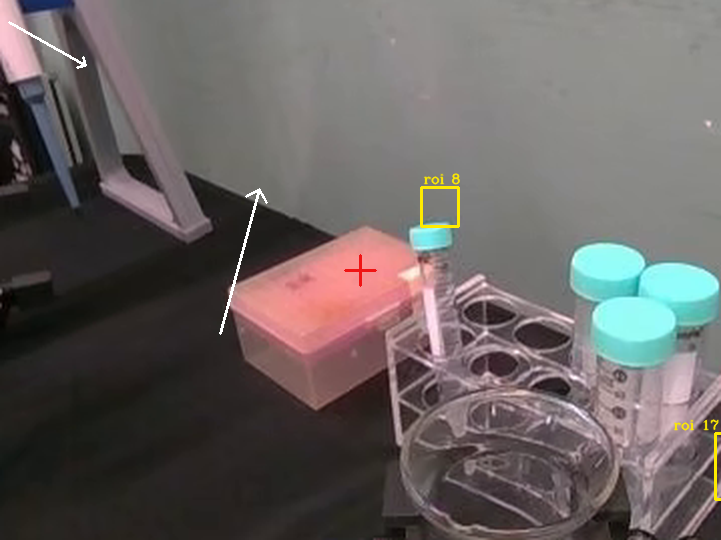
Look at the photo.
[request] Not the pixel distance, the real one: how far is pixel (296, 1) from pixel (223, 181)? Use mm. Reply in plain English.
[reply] Around 446 mm, point to point.
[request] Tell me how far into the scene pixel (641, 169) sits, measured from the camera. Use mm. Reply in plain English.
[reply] About 740 mm from the camera.
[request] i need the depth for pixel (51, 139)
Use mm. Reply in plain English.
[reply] Somewhere near 610 mm.
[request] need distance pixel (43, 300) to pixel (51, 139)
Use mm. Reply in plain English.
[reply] approx 200 mm
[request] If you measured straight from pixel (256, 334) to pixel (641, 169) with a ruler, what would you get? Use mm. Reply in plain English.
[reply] Close to 433 mm.
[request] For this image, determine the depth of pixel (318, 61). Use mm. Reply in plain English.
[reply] I'd estimate 1054 mm.
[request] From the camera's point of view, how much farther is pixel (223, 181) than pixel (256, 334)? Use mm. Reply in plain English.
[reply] About 904 mm further away.
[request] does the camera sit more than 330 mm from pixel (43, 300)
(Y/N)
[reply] Y
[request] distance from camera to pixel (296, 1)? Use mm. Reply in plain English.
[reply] Roughly 1037 mm.
